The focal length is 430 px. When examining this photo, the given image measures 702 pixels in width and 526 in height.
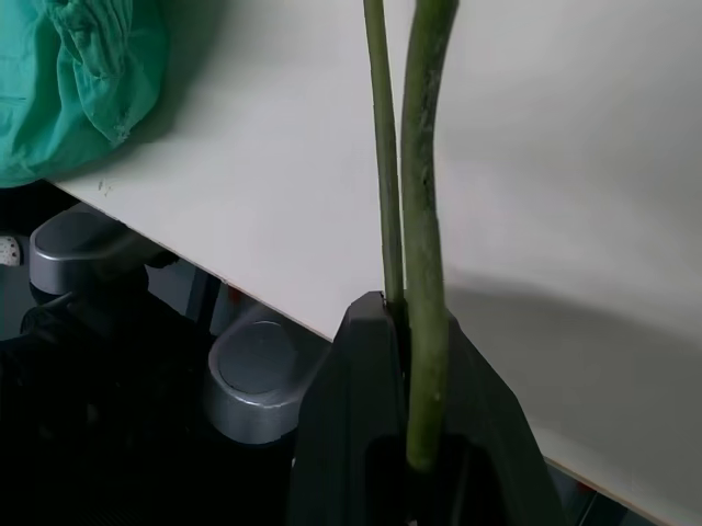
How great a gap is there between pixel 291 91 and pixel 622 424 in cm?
12.2

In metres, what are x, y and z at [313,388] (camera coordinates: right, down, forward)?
(-0.005, 0.020, 0.067)

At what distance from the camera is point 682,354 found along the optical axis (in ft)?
0.29

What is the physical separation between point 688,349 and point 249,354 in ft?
0.76

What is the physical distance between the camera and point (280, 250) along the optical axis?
13.7 centimetres

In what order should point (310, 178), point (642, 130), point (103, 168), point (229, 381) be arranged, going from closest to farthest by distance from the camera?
point (642, 130)
point (310, 178)
point (103, 168)
point (229, 381)

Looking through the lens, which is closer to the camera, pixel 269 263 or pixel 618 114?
pixel 618 114

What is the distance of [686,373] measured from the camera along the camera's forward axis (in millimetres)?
88

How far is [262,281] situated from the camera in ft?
0.47

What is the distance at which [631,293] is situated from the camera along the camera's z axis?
9.2 cm

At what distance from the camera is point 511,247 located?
0.10 m

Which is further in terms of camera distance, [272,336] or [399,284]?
[272,336]

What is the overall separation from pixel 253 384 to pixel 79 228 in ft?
0.67

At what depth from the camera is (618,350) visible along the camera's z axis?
0.09 meters

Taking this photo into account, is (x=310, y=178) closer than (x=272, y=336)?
Yes

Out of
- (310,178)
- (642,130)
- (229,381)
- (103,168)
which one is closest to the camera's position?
(642,130)

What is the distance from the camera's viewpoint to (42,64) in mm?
144

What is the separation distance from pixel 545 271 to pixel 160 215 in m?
0.13

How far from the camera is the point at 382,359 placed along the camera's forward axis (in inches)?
2.70

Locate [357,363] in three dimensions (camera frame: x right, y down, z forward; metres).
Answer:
(0.002, 0.016, 0.068)

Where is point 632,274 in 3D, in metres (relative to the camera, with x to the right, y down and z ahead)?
(0.061, 0.002, 0.091)

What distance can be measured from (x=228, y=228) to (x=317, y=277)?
3.9 centimetres

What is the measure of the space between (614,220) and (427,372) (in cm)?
6.0
